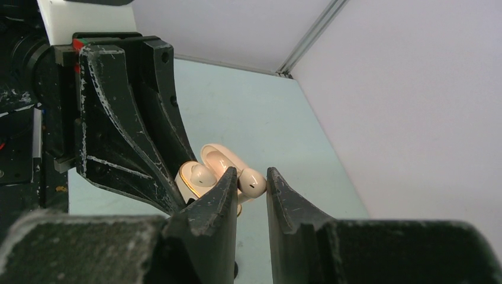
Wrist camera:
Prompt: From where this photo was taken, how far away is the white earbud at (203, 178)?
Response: About 173 mm.

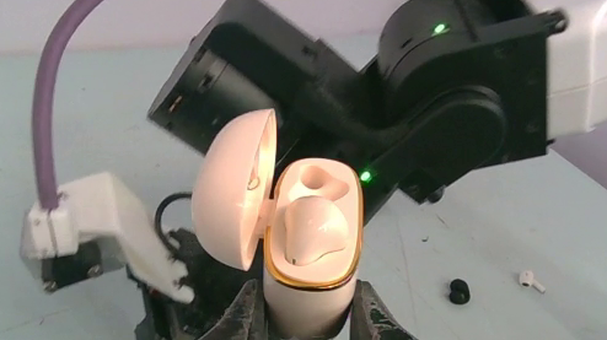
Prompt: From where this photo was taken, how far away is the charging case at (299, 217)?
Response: About 116 mm.

